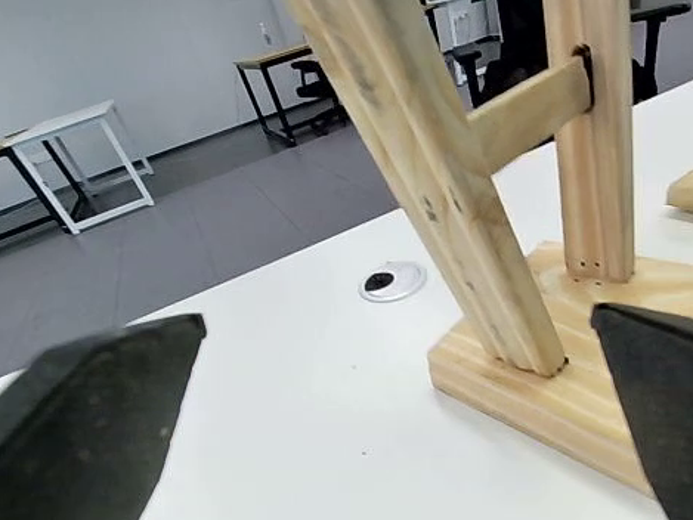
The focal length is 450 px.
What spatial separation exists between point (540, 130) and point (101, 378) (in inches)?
7.49

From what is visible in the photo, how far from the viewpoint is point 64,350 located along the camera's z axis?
2.61 inches

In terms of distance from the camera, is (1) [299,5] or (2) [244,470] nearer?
(1) [299,5]

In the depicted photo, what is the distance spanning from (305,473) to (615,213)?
0.221 meters

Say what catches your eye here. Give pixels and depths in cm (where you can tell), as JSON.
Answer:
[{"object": "round cable grommet", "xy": [393, 279]}, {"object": "slanted leg", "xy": [424, 148], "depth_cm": 15.3}, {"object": "board", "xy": [587, 399], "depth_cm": 19.3}]

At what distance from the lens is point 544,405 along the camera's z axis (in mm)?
199

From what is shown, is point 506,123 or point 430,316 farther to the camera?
point 430,316

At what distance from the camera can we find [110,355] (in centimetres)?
6.7

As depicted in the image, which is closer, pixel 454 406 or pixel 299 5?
pixel 299 5

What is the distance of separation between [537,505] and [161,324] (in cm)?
19.1

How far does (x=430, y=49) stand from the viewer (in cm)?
14.3

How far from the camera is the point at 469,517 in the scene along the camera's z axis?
0.640ft

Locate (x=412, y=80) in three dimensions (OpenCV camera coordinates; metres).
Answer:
(0.021, -0.054, 0.142)

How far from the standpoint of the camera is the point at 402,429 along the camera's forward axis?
9.80 inches

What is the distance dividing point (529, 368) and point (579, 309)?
60mm

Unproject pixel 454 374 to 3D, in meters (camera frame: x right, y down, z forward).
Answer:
(0.061, 0.064, 0.242)

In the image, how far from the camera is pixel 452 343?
0.252 meters

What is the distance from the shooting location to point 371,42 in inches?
5.48
